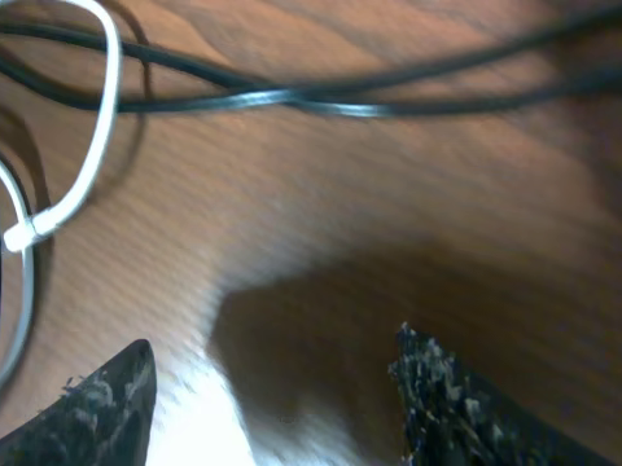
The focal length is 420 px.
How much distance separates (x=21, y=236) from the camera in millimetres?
126

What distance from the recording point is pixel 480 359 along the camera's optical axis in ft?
0.311

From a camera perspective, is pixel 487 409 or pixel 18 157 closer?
pixel 487 409

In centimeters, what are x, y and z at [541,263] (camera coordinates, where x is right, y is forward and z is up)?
(4.8, 9.3, -0.6)

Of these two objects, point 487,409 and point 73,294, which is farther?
point 73,294

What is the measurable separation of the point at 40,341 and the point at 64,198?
0.149 ft

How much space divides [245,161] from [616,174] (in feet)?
0.269

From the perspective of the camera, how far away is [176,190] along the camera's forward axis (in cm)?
11.5

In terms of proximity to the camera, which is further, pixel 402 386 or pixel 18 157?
pixel 18 157

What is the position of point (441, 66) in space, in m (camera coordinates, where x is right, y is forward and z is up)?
(0.030, 0.101, 0.039)

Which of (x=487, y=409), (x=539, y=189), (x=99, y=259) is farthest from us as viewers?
(x=99, y=259)

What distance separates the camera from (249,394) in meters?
0.106

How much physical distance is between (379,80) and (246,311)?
6.6cm

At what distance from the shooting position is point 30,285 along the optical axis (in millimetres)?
126

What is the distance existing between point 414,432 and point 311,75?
87 millimetres

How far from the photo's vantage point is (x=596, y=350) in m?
0.090

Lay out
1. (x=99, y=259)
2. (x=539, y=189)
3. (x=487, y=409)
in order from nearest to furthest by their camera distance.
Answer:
(x=487, y=409), (x=539, y=189), (x=99, y=259)

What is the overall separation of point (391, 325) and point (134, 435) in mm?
60

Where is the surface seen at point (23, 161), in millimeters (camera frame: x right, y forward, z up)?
(-95, 130, 24)

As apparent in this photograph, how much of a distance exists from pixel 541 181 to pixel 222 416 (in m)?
0.094

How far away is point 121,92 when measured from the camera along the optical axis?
0.122 meters

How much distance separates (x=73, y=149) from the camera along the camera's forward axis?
0.412 ft

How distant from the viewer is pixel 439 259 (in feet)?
0.322
